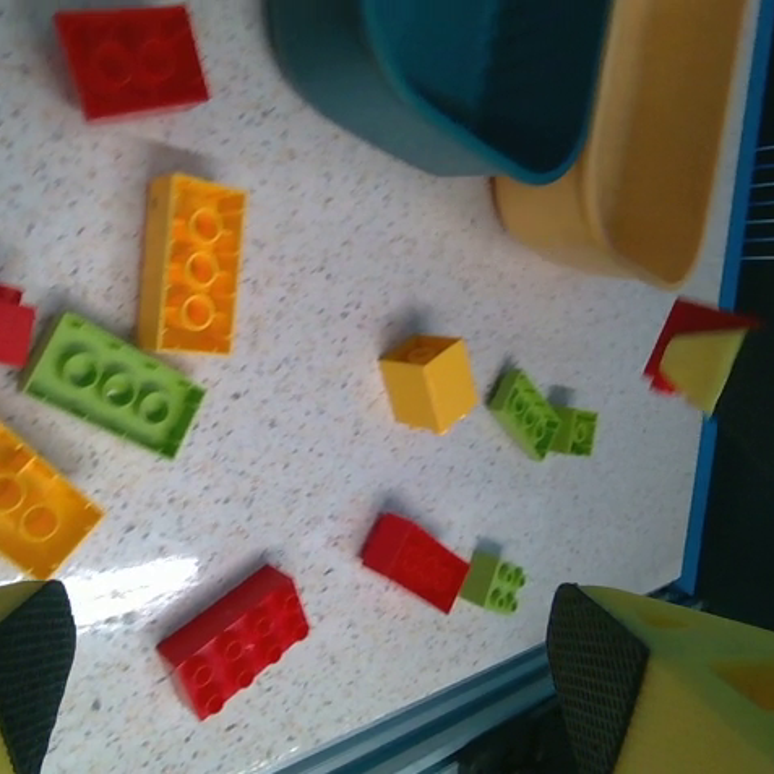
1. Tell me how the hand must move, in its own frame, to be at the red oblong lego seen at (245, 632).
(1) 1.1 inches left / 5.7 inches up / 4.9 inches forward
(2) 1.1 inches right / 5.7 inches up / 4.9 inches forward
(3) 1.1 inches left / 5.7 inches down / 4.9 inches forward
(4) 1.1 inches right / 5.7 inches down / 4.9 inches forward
3
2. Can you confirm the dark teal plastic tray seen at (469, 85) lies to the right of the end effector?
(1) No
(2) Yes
2
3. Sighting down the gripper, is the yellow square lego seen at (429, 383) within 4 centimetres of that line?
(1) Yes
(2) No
2
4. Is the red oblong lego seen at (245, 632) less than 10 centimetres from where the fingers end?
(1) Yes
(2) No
2
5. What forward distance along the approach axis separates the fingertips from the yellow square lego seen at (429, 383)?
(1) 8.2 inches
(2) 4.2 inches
1
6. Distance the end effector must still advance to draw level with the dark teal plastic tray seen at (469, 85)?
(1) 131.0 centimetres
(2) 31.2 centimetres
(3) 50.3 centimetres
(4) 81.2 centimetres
2
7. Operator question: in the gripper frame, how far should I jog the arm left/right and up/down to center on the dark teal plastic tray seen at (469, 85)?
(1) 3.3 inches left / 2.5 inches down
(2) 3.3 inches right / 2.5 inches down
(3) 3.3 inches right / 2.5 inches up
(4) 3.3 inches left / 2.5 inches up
3
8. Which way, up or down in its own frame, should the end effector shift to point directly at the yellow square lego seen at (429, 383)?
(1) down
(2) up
1
